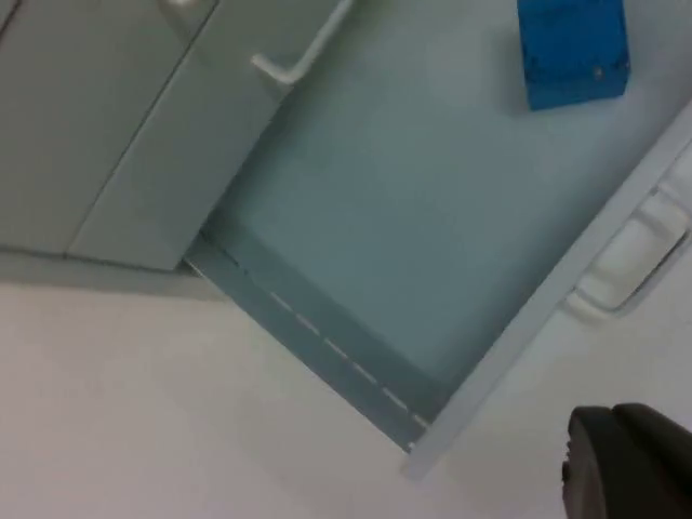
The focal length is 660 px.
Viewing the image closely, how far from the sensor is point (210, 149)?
33.3 cm

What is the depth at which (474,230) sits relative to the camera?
15.72 inches

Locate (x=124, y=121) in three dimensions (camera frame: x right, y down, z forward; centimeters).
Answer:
(-9.7, -6.4, 28.6)

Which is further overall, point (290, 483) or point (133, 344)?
point (133, 344)

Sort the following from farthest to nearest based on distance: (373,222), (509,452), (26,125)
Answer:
(373,222)
(509,452)
(26,125)

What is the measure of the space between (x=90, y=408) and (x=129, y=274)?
10.03 inches

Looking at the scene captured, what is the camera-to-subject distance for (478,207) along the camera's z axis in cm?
40.0

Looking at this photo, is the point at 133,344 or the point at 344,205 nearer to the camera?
the point at 344,205

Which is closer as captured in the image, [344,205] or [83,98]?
[83,98]

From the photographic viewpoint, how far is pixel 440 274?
40.5 centimetres

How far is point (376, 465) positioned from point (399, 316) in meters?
0.10

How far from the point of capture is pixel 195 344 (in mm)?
502

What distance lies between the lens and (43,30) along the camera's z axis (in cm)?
23.9

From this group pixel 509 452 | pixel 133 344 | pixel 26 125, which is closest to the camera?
pixel 26 125

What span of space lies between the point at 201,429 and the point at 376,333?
16.6 centimetres

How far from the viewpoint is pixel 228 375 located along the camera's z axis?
485mm

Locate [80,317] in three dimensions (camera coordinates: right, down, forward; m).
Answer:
(-0.227, 0.039, 0.563)

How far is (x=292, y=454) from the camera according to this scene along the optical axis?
1.486 feet

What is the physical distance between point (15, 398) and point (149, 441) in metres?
0.16

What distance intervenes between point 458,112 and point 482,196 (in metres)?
0.06

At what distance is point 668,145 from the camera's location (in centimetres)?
30.8

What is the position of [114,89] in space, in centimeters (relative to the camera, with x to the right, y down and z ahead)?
(-9.6, -7.5, 27.3)

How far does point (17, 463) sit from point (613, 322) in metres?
0.51
